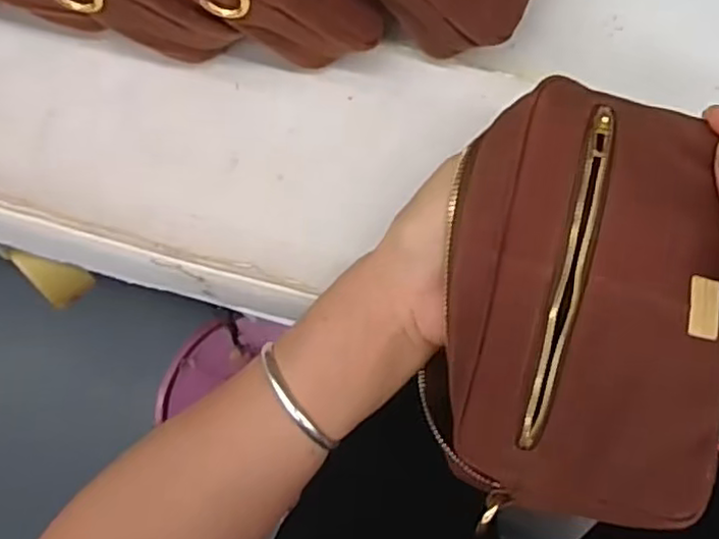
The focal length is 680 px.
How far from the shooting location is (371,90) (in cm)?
40.4

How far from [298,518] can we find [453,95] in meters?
0.347

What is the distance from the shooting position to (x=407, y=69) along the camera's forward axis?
405 mm

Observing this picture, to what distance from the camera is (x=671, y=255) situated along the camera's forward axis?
0.927 feet

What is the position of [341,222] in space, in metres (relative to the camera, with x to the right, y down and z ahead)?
(-0.006, -0.025, 0.379)

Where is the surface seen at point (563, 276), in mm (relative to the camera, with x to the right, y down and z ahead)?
(86, 3, 275)

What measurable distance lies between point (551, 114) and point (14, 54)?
321mm

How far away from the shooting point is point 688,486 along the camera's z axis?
267mm

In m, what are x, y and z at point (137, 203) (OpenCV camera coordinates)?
(-0.115, -0.035, 0.398)

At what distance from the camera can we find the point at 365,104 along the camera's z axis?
0.402m

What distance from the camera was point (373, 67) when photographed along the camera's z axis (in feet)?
1.344

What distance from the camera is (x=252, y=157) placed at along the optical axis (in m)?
0.401

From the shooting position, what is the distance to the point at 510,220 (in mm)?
285

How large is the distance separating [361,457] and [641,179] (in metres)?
0.343

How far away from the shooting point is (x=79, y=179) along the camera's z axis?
410 millimetres

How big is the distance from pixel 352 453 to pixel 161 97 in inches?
11.62

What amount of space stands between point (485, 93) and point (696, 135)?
0.127 metres
